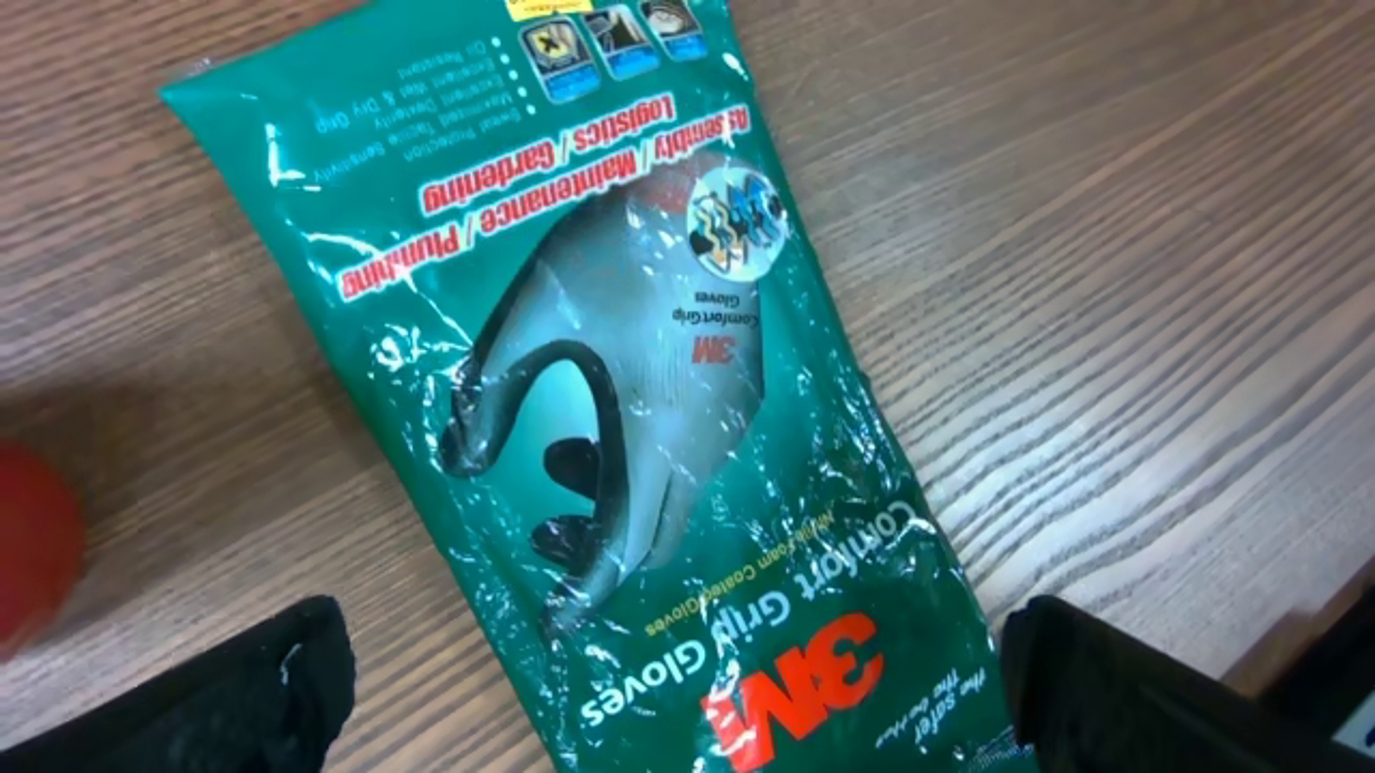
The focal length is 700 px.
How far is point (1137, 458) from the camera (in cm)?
26.1
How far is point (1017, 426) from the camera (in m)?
0.244
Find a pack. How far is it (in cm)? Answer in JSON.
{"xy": [499, 159], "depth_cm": 16.5}
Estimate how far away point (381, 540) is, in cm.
18.2
